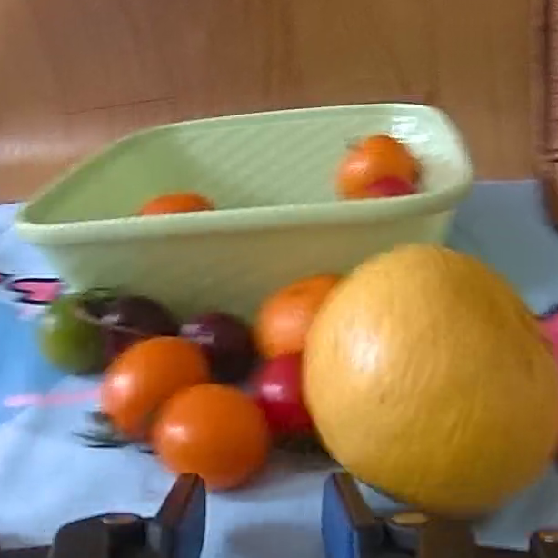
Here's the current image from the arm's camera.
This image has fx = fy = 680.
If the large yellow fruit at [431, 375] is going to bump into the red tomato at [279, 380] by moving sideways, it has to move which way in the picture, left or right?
Left

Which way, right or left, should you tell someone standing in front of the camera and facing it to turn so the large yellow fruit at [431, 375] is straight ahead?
Left

